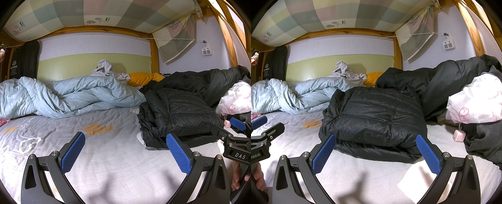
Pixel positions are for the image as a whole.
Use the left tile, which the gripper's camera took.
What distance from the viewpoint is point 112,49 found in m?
1.007

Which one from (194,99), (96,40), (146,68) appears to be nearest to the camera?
(194,99)

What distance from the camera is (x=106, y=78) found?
0.683 meters

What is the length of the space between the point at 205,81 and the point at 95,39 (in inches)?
44.74

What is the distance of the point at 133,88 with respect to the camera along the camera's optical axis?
2.884 ft

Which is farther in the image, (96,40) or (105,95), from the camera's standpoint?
(96,40)

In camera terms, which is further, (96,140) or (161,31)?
(161,31)

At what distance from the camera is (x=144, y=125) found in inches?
10.55

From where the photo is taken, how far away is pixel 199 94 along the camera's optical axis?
1.050ft

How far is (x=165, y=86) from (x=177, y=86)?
7.0cm

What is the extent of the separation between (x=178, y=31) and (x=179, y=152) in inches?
44.59

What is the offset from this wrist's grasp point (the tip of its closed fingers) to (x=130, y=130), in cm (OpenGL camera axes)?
(2.6, -7.0, -25.3)

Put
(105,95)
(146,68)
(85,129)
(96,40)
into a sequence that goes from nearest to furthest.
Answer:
(85,129)
(105,95)
(96,40)
(146,68)

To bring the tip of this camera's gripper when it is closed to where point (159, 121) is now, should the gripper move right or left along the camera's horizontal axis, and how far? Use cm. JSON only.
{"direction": "right", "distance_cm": 8.6}

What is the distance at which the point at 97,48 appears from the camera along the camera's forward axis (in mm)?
944

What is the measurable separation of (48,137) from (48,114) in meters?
0.260

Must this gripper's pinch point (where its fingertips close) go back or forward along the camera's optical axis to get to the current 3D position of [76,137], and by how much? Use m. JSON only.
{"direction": "back", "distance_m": 0.039}

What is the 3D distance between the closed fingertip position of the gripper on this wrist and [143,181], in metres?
0.127

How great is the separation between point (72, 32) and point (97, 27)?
0.315 m

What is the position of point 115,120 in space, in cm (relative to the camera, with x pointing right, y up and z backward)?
(-4.8, -8.3, -49.9)

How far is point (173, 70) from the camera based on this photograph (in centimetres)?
100.6

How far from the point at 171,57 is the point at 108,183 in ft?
3.732

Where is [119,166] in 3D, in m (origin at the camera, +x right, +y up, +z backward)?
(-0.012, -0.148, -0.196)

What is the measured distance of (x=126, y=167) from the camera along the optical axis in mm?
192

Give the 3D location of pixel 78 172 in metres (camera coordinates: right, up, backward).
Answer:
(-0.109, -0.161, -0.165)

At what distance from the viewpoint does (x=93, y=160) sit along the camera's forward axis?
0.215m

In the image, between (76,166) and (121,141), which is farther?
(121,141)
